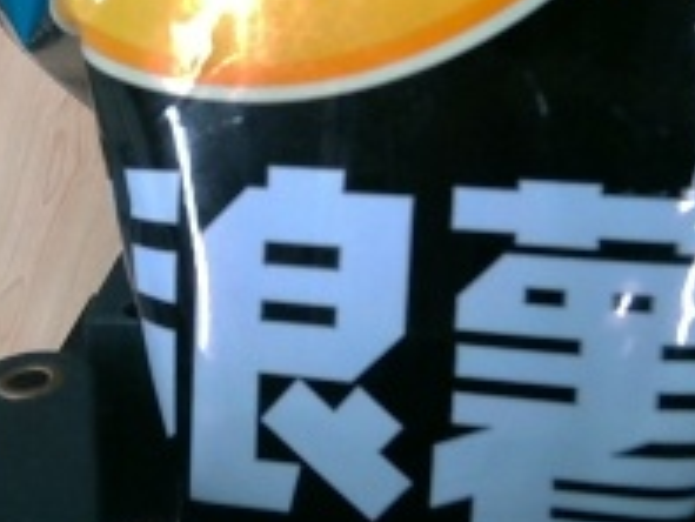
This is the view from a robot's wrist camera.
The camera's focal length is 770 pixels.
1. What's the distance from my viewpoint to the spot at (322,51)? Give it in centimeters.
6.0 cm
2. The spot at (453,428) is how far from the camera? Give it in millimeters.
67 mm
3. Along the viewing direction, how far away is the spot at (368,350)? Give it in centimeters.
6.5 cm
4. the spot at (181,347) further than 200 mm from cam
no
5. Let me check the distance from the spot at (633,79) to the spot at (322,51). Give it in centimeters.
2.4 cm
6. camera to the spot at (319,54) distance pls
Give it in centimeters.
6.0 cm
